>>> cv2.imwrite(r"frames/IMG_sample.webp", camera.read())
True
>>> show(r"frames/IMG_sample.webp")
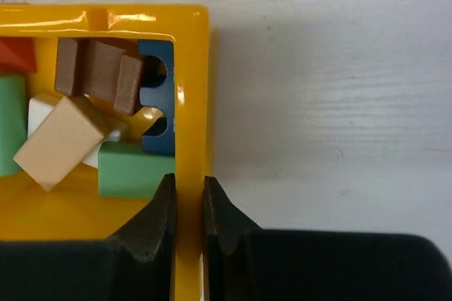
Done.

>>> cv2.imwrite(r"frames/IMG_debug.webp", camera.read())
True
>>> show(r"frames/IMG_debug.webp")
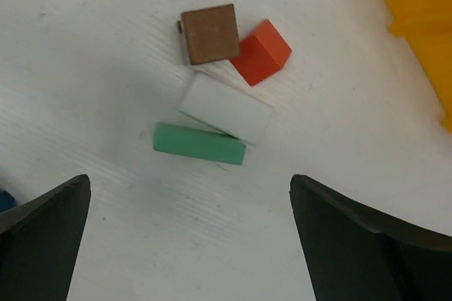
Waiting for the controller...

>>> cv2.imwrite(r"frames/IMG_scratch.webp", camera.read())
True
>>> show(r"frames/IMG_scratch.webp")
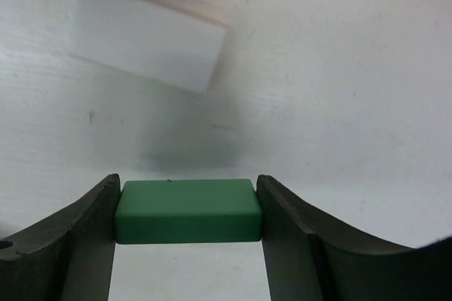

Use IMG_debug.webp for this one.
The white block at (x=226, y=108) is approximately 3 centimetres in width.
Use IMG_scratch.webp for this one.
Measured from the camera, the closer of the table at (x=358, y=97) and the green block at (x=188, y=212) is the green block.
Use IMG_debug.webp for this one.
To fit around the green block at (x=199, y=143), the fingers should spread 2 centimetres.
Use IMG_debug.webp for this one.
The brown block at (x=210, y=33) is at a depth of 18 centimetres.
